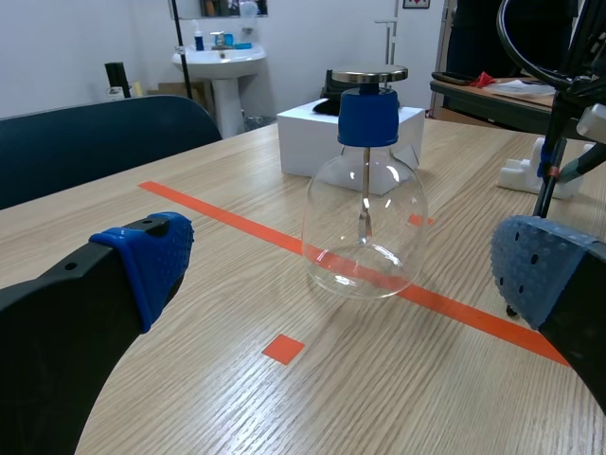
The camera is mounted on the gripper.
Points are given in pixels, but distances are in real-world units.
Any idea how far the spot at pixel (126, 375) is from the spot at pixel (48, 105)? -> Roughly 1825 millimeters.
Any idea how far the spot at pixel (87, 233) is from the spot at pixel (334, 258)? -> Roughly 263 millimeters.
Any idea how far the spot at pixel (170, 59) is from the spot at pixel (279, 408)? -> Roughly 2696 millimeters.
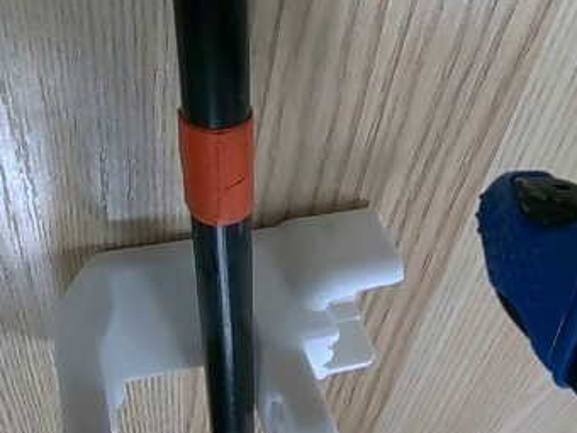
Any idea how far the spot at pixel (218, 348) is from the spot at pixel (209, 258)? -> Roughly 29 millimeters.
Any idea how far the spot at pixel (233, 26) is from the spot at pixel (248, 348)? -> Roughly 79 millimeters.
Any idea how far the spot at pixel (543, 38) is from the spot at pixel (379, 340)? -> Roughly 122 millimeters.
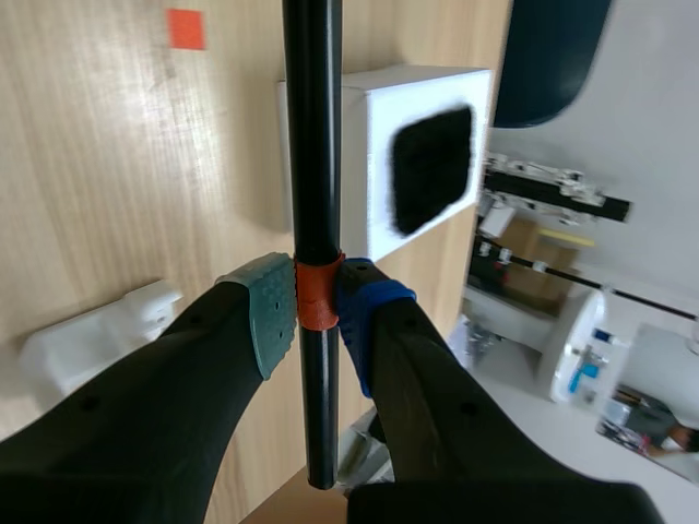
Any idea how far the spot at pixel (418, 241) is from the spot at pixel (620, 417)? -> Roughly 2067 millimeters.
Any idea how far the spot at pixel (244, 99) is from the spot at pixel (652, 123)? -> Roughly 1748 millimeters.
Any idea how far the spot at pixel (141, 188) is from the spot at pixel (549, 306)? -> Roughly 2381 millimeters.
